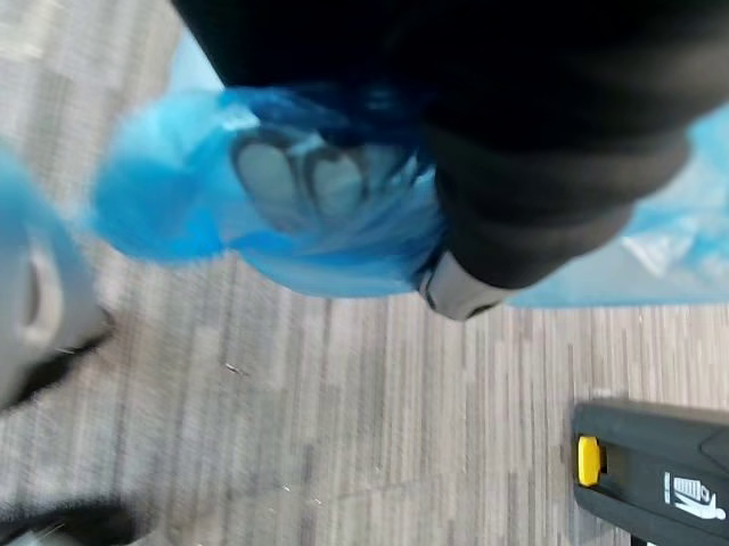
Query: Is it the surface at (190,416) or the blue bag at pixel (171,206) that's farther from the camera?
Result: The surface at (190,416).
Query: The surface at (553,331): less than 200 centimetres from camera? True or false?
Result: True.
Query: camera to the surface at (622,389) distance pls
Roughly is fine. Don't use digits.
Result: One hundred twenty-eight centimetres.
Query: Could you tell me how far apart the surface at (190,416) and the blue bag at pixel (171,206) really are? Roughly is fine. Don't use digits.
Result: Fifty-four centimetres.
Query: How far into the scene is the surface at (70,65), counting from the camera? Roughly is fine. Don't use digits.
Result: Forty-seven centimetres.
